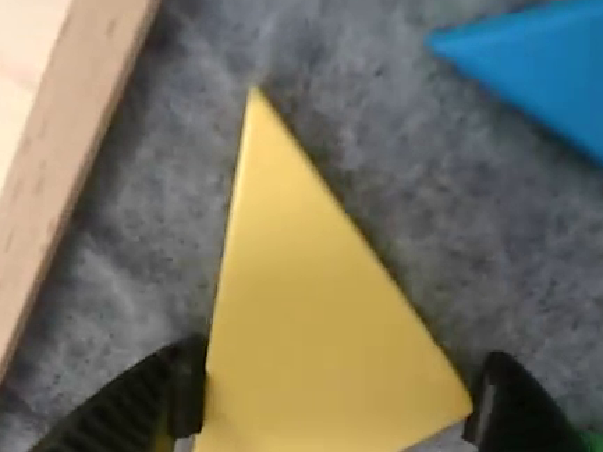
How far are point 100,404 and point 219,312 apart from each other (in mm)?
102

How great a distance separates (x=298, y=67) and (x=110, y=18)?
6.3 cm

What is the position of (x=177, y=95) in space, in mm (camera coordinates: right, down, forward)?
(-43, -45, 218)

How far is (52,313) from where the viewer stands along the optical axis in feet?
0.819

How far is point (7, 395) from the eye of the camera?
26.5cm

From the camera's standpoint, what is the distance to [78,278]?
24.4 cm

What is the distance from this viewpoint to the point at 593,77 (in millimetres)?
194

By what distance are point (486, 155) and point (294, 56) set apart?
75mm

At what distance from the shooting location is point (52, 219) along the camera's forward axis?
21.3cm

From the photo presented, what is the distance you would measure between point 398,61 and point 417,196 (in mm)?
49

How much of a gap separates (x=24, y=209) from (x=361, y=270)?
0.122 metres

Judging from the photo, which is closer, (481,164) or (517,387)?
(517,387)

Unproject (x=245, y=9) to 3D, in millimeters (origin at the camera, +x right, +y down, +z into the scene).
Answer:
(-18, -70, 208)

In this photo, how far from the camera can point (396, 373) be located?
0.249 metres

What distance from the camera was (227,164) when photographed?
228 millimetres

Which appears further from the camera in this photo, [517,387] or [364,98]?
[364,98]

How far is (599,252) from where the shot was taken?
0.800ft

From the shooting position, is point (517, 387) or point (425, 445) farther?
point (425, 445)

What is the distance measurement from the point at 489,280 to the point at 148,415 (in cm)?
15.4

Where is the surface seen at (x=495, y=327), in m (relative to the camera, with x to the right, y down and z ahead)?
(0.076, 0.040, 0.256)

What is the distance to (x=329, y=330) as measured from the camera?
0.242 m
